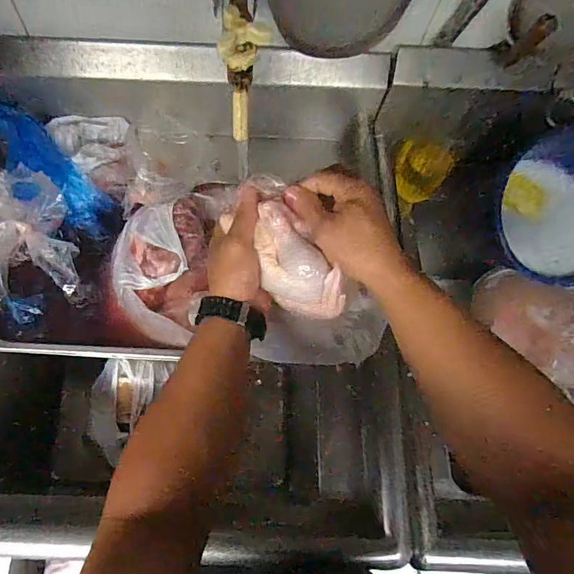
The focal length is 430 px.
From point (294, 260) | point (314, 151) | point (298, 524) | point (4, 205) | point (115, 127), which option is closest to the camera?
point (294, 260)

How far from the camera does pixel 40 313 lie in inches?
24.04

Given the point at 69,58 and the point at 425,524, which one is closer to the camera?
the point at 425,524

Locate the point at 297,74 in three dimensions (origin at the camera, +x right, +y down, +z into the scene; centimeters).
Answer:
(1.0, -32.8, 69.0)

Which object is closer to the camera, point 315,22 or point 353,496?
point 353,496

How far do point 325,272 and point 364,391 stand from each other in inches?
9.85

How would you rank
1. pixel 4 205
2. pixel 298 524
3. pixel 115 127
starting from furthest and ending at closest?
1. pixel 115 127
2. pixel 4 205
3. pixel 298 524

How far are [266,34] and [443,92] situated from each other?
46.0 centimetres

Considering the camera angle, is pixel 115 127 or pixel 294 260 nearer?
pixel 294 260

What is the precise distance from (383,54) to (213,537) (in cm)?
71.3

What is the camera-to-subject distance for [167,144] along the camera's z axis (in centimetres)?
72.2

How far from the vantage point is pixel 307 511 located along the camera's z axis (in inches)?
21.35

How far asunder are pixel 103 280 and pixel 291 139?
432 millimetres

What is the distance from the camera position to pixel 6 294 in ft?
1.957

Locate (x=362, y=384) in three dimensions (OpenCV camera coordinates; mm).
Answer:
(100, 138, 607)

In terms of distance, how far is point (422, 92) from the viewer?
2.473ft

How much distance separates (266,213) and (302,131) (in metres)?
0.434

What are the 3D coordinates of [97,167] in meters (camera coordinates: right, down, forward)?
(-0.309, -0.190, 0.662)

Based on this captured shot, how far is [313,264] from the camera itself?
425 millimetres

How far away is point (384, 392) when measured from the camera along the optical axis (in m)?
0.578

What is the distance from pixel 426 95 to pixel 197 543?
0.737 m

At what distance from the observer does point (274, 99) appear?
0.796 m

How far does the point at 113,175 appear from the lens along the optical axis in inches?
26.95
